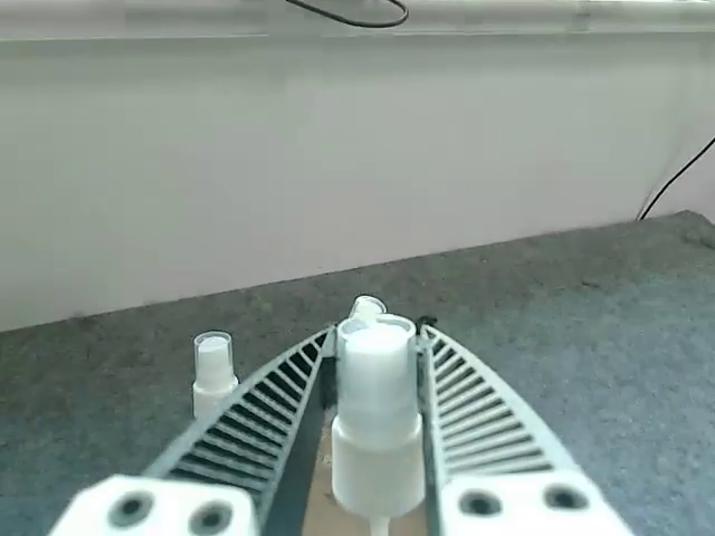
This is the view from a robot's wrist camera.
**What's the depth of the pale wall at (x=336, y=166) in this frame, in centimeters? Use a full sentence.**
The pale wall at (x=336, y=166) appears at a camera distance of 46.0 centimeters.

**i need the depth for the surface at (x=276, y=414)
(Unit: centimeters) Use a full sentence.**
The distance between the camera and the surface at (x=276, y=414) comes out to 10.5 centimeters.

**Estimate how far from the lens the surface at (x=9, y=417) is. (Unit: centimeters) Use a full sentence.**
Looking through the camera, the surface at (x=9, y=417) is about 36.9 centimeters away.

**How far away does the surface at (x=258, y=59) sit from the point where this was shot, in centimeters? Use a full sentence.**
The distance between the camera and the surface at (x=258, y=59) comes out to 38.2 centimeters.

